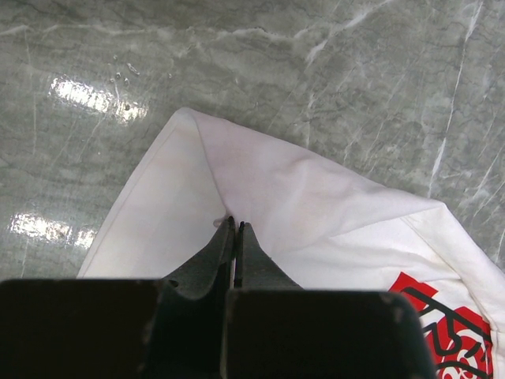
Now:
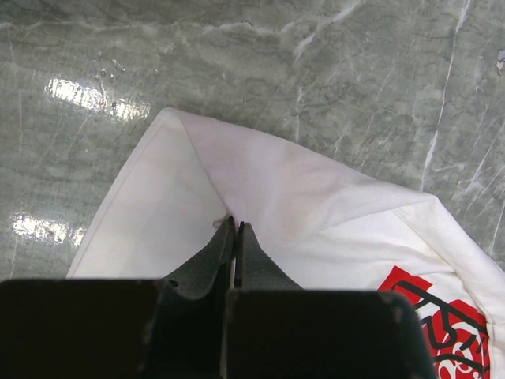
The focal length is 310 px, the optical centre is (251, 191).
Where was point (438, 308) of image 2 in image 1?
[443, 315]
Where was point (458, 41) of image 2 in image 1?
[468, 50]
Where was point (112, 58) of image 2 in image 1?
[127, 61]
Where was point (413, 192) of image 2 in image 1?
[421, 199]
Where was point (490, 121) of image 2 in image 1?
[497, 130]
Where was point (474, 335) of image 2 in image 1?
[479, 343]
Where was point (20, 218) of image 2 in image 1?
[31, 219]
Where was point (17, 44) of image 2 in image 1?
[34, 47]
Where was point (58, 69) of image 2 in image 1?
[73, 72]
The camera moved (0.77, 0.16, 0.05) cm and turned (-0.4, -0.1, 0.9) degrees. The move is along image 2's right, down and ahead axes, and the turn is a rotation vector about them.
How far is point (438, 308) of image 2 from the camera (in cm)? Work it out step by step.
In image 1: (443, 315)
Lens distortion: small
With the camera's turn undone = (443, 315) rotated by (0.4, 0.1, -0.9) degrees = (445, 310)
Disparity in x = 445 − 438 = 7 px, too small to triangulate
Depth by eye ≈ 29.7 cm
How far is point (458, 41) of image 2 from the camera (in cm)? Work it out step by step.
In image 1: (468, 50)
Lens distortion: small
With the camera's turn undone = (468, 50) rotated by (0.4, 0.1, -0.9) degrees = (467, 44)
Disparity in x = 467 − 458 = 9 px, too small to triangulate
Depth by eye ≈ 24.9 cm
